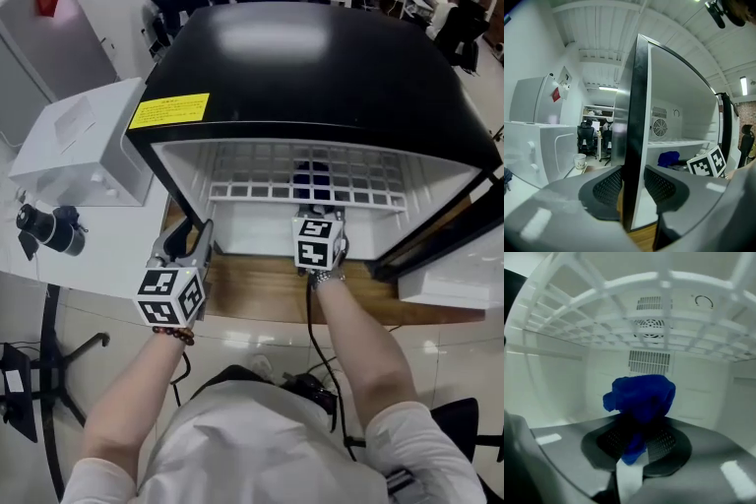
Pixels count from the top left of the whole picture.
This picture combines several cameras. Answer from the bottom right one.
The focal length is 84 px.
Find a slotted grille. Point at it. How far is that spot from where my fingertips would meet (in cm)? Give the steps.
Where the fingertips would meet: at (633, 411), depth ≈ 10.7 cm
Slotted grille: at (649, 361), depth ≈ 17.7 cm
Ahead = object depth − fingertip depth = 17.7 − 10.7 = 7.0 cm
Right of the fingertips ≈ 3.0 cm
Down from the fingertips ≈ -7.5 cm
Total distance = √(ahead² + right² + down²) = √(7.0² + 3.0² + (-7.5)²) = 10.7 cm
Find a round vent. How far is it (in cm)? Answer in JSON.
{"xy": [650, 324], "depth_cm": 16.1}
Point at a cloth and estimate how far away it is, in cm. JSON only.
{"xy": [639, 398], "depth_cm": 7.9}
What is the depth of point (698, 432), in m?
0.050
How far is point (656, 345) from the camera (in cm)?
15.6
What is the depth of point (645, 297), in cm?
17.5
